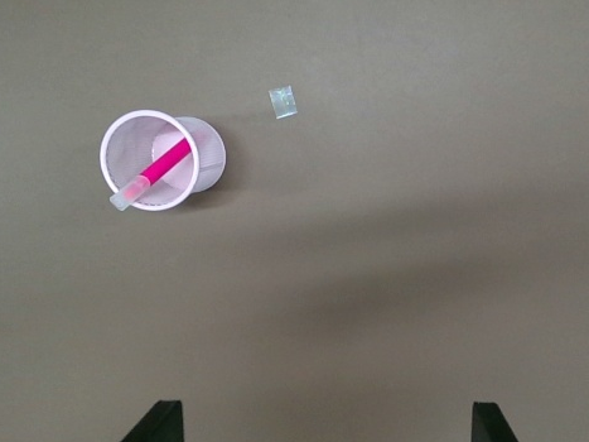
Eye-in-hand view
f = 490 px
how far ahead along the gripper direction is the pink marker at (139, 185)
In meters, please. 0.287 m
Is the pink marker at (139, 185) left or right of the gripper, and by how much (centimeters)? left 19.2 cm
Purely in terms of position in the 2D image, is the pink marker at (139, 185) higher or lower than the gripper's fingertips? higher
